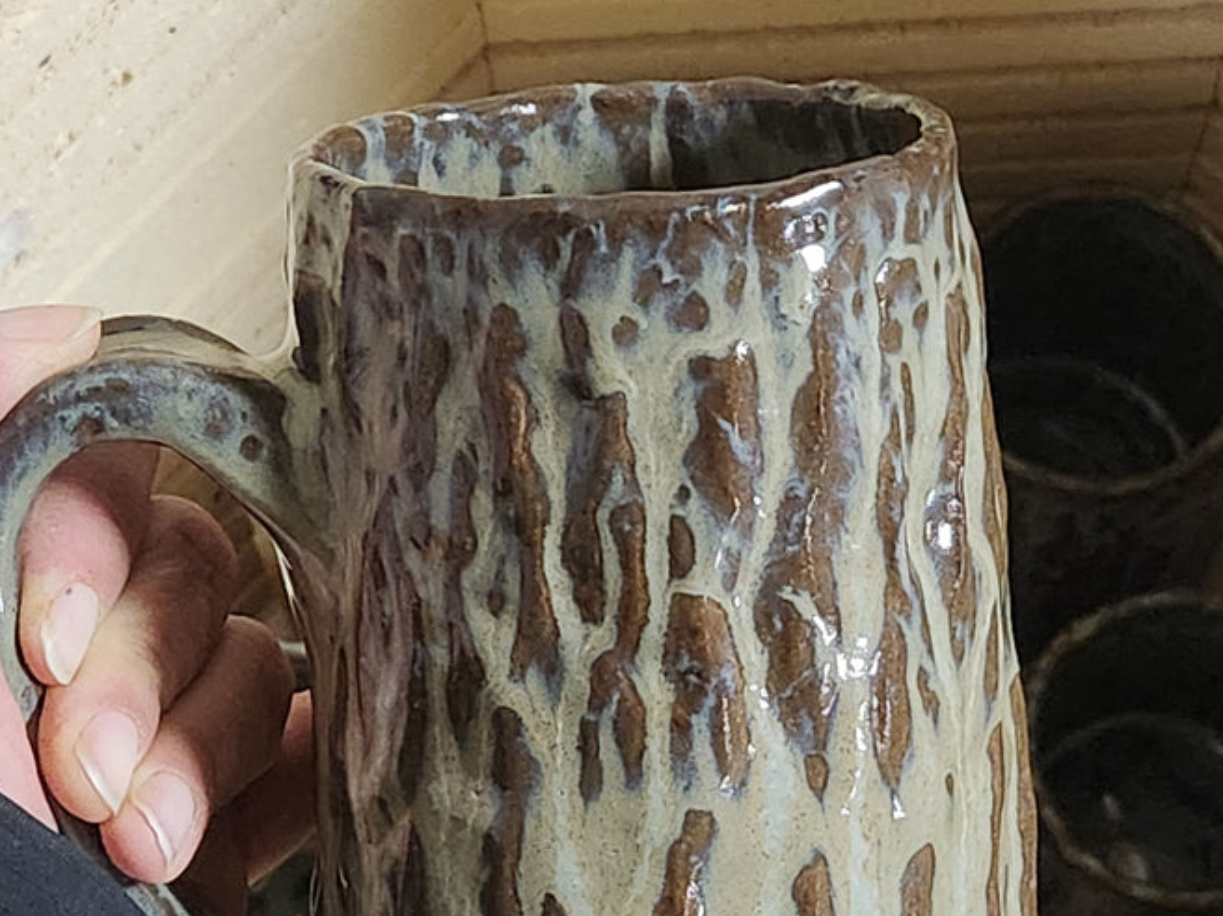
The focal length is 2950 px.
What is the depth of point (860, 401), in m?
0.354
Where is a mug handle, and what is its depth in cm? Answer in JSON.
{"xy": [283, 501], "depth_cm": 37.6}
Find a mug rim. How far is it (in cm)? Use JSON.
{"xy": [618, 200], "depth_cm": 34.3}
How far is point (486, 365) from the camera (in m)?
0.350
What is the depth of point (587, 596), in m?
0.355
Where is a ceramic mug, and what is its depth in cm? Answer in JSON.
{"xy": [624, 706], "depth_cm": 35.6}
